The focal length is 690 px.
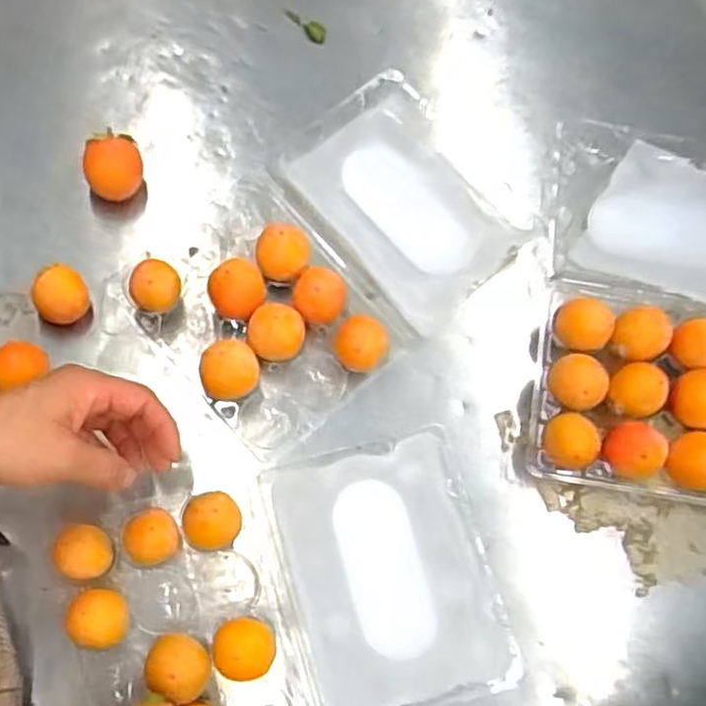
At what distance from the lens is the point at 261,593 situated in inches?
19.17

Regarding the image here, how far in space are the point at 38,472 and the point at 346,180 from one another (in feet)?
1.15

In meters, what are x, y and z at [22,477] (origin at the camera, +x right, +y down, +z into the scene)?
(-0.181, 0.067, 0.356)

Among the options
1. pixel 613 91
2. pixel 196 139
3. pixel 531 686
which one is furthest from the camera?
pixel 613 91

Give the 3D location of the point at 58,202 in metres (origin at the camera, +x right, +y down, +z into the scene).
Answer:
(-0.243, -0.123, 0.565)

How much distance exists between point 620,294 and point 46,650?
522 millimetres

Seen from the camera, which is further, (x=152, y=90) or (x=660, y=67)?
(x=660, y=67)

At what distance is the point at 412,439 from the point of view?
526 mm

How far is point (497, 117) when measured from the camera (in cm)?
64.3

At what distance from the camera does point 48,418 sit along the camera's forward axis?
363mm

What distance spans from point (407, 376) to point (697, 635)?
0.936ft

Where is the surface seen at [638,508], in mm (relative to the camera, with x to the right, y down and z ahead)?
(213, 121, 546)

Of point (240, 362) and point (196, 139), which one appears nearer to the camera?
point (240, 362)

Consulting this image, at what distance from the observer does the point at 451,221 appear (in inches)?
23.77

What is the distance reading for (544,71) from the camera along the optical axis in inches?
26.19

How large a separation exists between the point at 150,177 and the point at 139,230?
5.0 centimetres

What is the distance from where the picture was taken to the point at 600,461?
0.53 metres

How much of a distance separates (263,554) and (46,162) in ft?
1.21

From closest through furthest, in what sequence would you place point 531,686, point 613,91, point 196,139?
point 531,686
point 196,139
point 613,91

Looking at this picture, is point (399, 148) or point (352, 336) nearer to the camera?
point (352, 336)

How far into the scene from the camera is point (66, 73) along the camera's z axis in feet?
1.98

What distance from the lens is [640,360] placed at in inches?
21.96

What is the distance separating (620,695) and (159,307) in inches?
17.46
